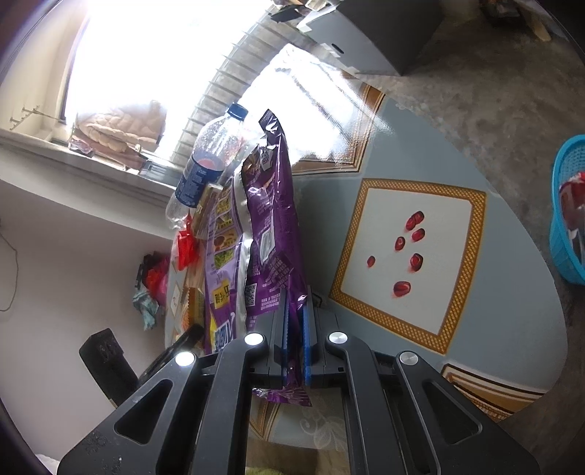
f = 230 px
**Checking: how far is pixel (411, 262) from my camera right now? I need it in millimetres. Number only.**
91

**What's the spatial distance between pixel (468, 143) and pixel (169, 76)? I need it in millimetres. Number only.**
2366

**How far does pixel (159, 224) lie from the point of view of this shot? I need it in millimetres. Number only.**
1236

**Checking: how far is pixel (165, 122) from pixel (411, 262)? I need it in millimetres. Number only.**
2175

